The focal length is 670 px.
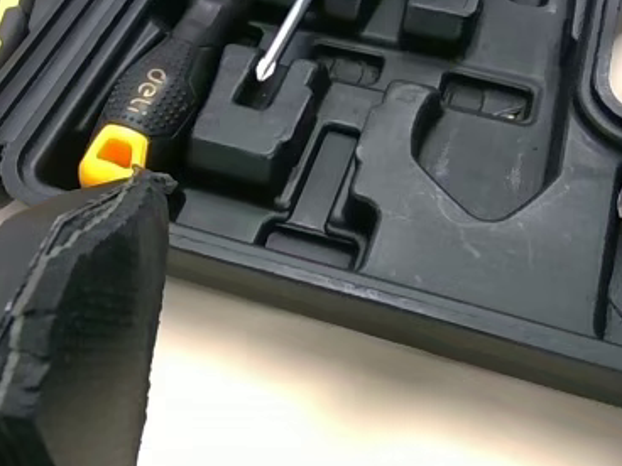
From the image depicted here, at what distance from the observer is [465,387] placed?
0.151m

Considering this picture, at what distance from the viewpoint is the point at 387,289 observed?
145 mm

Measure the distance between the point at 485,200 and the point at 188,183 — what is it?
8.2cm

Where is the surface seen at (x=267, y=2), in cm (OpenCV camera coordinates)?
(-1.4, -7.5, 21.6)

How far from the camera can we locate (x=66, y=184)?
7.08 inches

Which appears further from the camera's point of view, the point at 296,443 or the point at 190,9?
the point at 190,9

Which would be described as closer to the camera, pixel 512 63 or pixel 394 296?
pixel 394 296

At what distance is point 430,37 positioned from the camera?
205mm

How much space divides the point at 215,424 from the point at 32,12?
0.135 m

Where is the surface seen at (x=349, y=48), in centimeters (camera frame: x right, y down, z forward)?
(1.2, -5.9, 21.3)

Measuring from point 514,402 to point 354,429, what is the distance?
0.122 ft

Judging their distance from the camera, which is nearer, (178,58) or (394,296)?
(394,296)

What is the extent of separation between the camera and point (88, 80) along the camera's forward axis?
7.31 inches

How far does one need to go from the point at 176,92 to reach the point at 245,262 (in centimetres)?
5.8

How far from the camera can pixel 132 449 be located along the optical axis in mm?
80

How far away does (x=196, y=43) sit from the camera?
19.4cm

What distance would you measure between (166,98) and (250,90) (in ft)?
0.084

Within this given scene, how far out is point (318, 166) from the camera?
0.190 m

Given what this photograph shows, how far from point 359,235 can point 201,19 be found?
0.081 m

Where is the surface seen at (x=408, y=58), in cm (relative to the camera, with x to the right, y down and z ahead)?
(3.1, -5.5, 20.7)

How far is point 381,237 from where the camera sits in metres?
0.162
